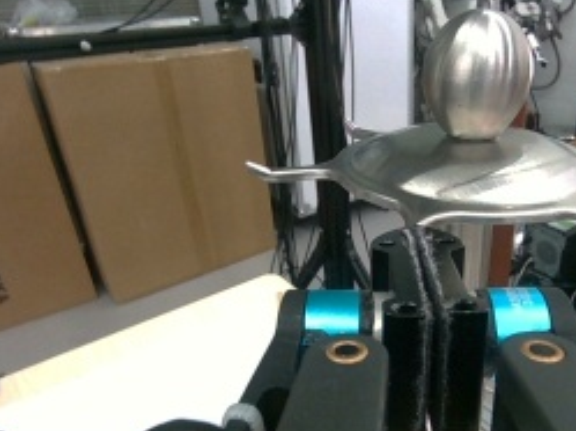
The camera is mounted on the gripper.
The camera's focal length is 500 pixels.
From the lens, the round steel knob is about 13.8 cm away.
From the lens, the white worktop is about 65.7 cm away.
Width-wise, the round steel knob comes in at 3.1 cm.
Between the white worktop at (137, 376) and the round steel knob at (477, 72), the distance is 64.8 cm.
